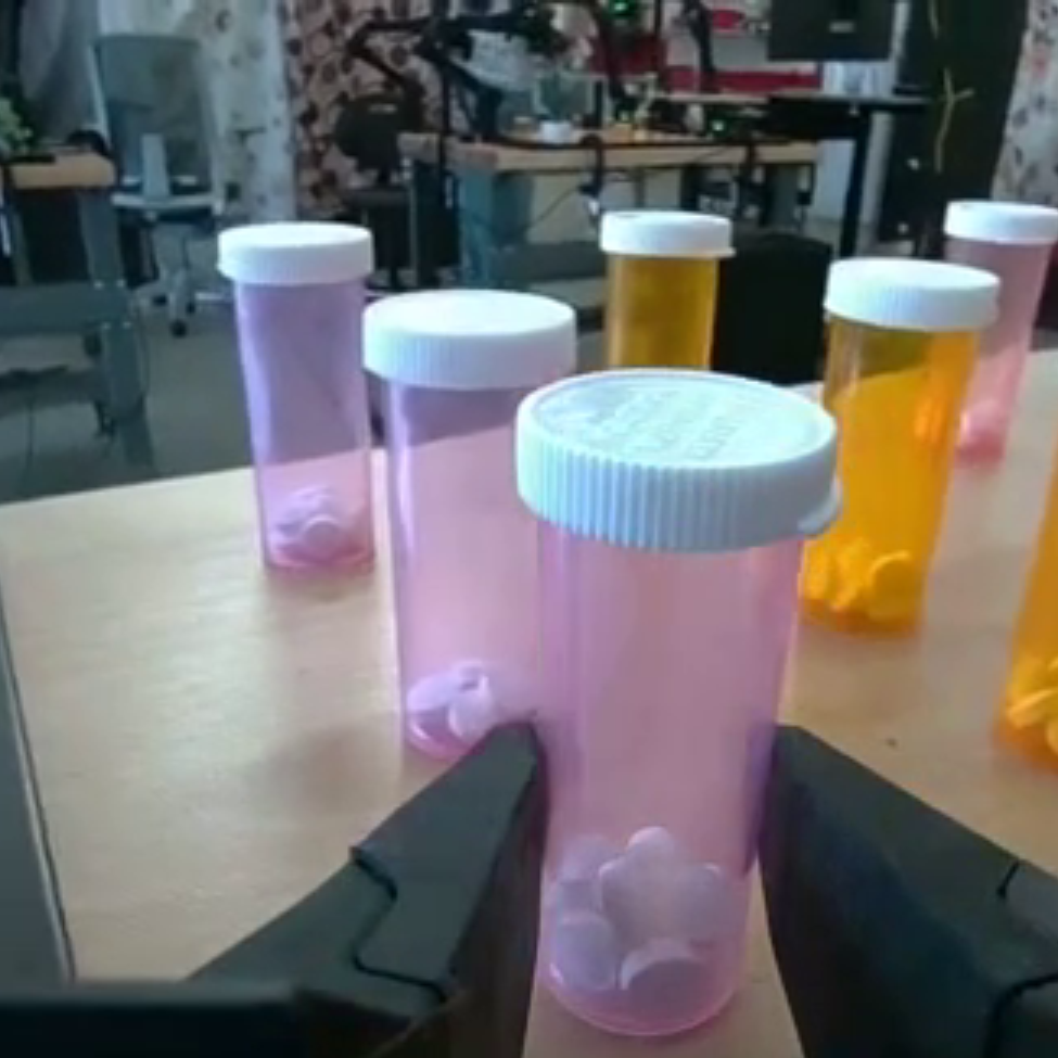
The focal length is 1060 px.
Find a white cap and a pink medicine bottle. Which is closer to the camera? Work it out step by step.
White cap: pixel (675, 460), depth ≈ 8.0 cm
Pink medicine bottle: pixel (297, 265), depth ≈ 17.8 cm
Comparison: 8.0 < 17.8
Closer to the camera: white cap
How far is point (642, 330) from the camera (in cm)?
21.6
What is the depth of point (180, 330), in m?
3.995
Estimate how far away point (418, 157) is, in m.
3.573
